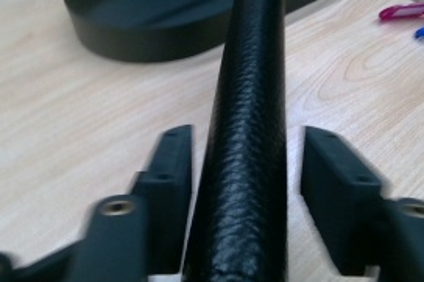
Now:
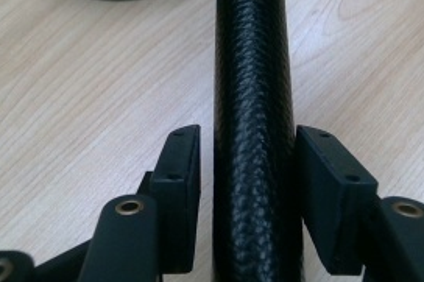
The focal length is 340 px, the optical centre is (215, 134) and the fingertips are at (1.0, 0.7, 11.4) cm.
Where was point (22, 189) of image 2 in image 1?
out of view
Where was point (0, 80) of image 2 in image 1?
[2, 109]
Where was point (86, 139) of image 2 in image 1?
[68, 166]
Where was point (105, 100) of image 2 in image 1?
[94, 136]
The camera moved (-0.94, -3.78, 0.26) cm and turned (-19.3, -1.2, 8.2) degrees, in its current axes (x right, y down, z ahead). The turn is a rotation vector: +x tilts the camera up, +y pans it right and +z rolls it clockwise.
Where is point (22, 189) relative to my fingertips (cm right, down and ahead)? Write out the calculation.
Match in image 1: out of view, so can't triangulate
Depth ~ 18.5 cm
Right of the camera = (x - centre x) * depth / focal length = (22 - 215) * 18.5 / 340 = -10.5 cm
Down from the camera = (y - centre y) * depth / focal length = (189 - 134) * 18.5 / 340 = 3.0 cm
From the fingertips = (right, down, depth) - fingertips = (-10.5, 3.0, 18.5) - (1.0, 0.7, 11.4) = (-11.5, 2.3, 7.1) cm
Between the fingers? no
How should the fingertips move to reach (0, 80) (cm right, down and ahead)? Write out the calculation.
Match in image 1: (2, 109)
Lens distortion: small
With the camera's turn undone = (2, 109) rotated by (19.3, 1.2, -8.2) degrees = (-13, 21)
Shift in y = 21 - 80 = -59 px
Pixels from centre = 21 - 134 = -113 px
Depth = (focal length * move down - pixels from centre * move ahead) / shift = (340 * (-3.78) - (-113) * 0.26) / (-59) = (-1285.2 - (-29.38)) / (-59) = -1255.82 / (-59) = 21.3 cm
Right of the camera ~ -13.6 cm
Down from the camera ~ -3.5 cm
From the fingertips = (right, down, depth) - fingertips = (-13.6, -3.5, 21.3) - (1.0, 0.7, 11.4) = (-14.6, -4.2, 9.9) cm
Between the fingers? no
